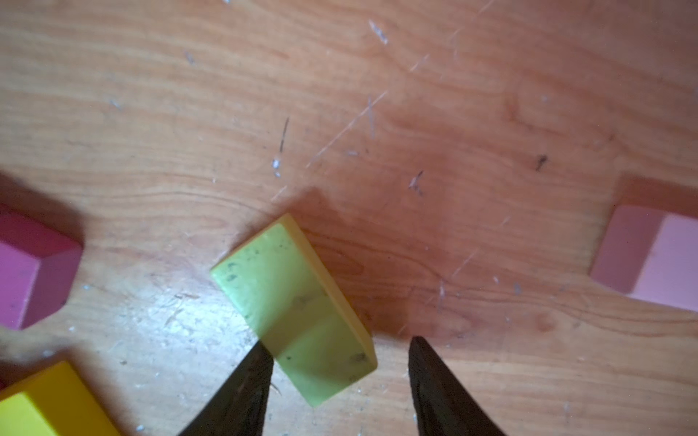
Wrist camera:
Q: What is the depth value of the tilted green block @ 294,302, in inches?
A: 3.2 in
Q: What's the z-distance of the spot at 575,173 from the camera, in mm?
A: 91 mm
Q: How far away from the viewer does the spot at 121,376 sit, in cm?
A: 10.3 cm
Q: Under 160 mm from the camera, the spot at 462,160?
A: Yes
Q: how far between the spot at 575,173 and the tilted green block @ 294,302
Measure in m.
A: 0.112 m
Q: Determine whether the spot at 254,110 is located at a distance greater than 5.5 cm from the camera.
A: Yes
